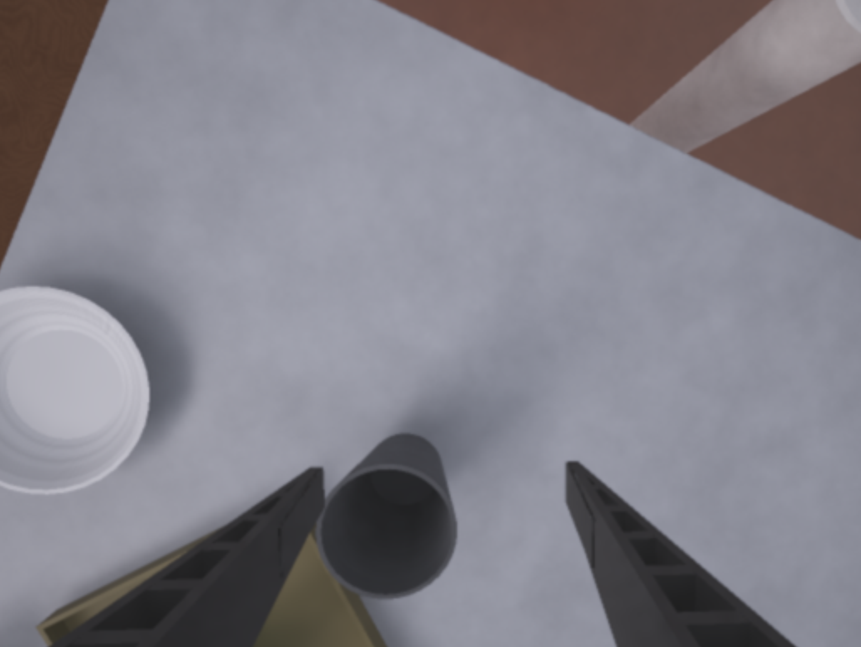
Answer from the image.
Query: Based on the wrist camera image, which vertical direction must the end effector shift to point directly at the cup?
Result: down
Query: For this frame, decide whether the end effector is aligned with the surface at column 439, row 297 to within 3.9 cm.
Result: no
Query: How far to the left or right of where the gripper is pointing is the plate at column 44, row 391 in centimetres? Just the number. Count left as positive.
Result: 31.1
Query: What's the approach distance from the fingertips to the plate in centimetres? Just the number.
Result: 19.1
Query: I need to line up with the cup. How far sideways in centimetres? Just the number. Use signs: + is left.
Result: 5.2
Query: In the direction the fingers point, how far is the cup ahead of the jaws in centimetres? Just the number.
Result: 17.2
